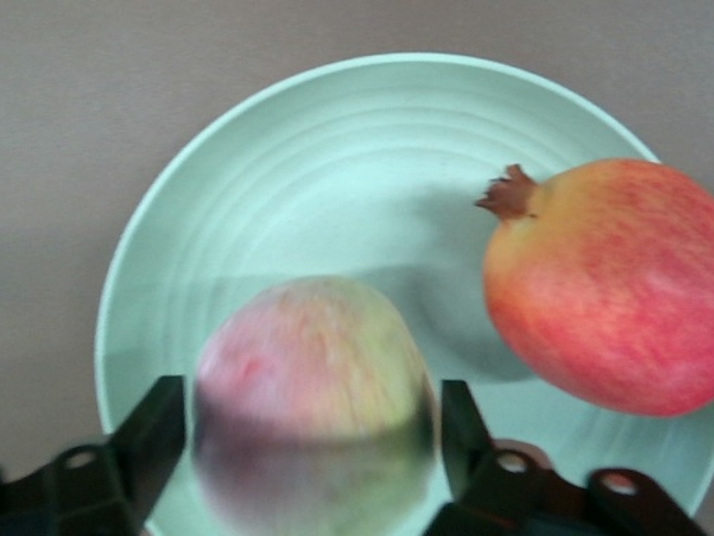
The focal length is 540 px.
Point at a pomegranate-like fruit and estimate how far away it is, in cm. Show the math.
Position in the image: (622, 274)
Edges: (614, 160), (630, 412)
Size in pixels = √((630 − 614)² + (412 − 160)²) = 253 px
True size ≈ 7.2 cm
Distance = focal length × true size / size in pixels = 540 × 7.2 / 253 = 15.4 cm
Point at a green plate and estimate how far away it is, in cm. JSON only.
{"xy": [353, 166], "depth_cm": 20.8}
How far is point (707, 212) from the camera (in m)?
0.15
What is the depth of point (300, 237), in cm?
21.2
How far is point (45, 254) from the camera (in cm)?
22.4
